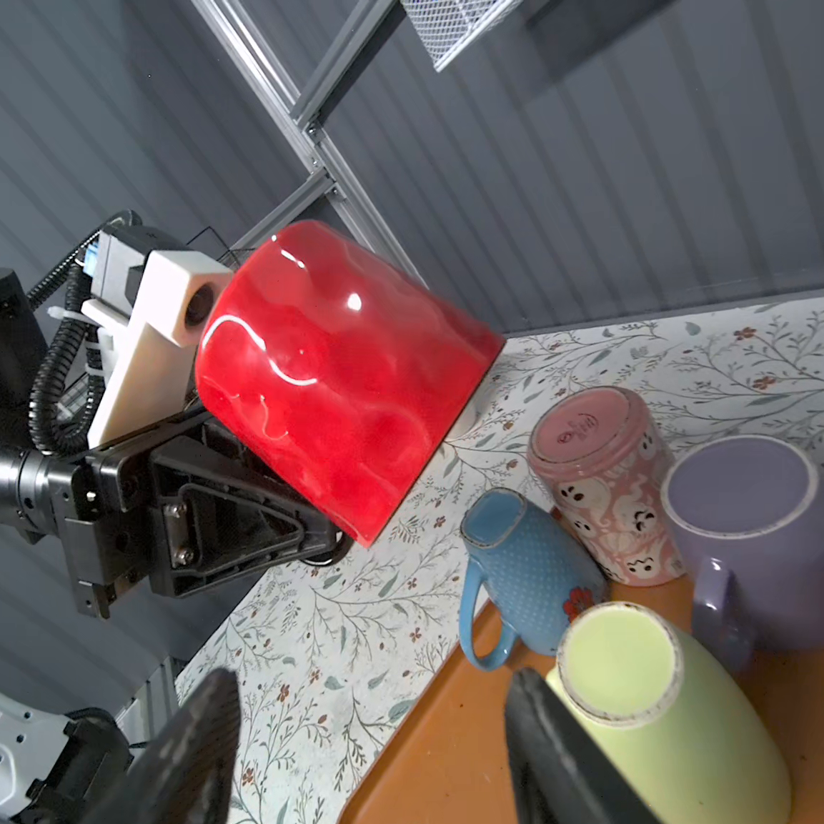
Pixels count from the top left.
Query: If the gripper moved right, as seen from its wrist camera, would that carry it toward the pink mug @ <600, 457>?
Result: yes
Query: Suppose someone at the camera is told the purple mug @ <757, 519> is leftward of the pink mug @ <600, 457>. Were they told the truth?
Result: no
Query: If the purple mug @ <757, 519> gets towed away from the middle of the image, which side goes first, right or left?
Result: right
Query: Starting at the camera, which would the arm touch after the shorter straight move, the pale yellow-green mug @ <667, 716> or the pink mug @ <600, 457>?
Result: the pale yellow-green mug
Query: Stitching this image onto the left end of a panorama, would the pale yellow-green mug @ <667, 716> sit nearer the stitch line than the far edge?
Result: yes
